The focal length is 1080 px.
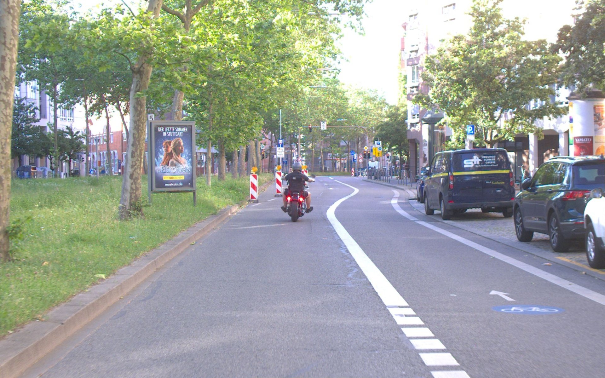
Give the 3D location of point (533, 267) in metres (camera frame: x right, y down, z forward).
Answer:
(3.46, 1.21, 15.99)

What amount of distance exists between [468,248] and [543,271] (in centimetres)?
418

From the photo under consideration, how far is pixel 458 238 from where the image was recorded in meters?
22.2

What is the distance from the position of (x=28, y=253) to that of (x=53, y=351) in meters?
6.29

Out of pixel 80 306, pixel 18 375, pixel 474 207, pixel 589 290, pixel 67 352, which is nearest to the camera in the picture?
pixel 18 375

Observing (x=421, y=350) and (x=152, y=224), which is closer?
(x=421, y=350)

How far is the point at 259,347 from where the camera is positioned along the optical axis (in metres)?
8.82

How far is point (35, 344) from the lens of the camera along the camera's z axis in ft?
26.8

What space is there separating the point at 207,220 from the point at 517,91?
2441cm

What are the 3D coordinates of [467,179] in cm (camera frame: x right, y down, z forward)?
(454, -16, 2934)

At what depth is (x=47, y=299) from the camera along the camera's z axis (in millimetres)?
9997

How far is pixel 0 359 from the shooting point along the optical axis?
7422mm

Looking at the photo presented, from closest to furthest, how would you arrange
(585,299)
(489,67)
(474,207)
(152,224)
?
(585,299) < (152,224) < (474,207) < (489,67)

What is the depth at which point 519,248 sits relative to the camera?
19445 mm

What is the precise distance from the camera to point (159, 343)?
359 inches

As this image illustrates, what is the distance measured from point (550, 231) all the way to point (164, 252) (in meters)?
7.30

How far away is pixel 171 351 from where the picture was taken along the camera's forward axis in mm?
8595

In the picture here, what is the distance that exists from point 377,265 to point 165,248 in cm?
350

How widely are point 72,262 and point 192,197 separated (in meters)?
18.0

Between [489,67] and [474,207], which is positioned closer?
[474,207]

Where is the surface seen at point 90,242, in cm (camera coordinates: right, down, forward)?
(-315, 85, 1625)

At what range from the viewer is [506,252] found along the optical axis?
61.2ft

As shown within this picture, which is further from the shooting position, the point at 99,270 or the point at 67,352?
the point at 99,270
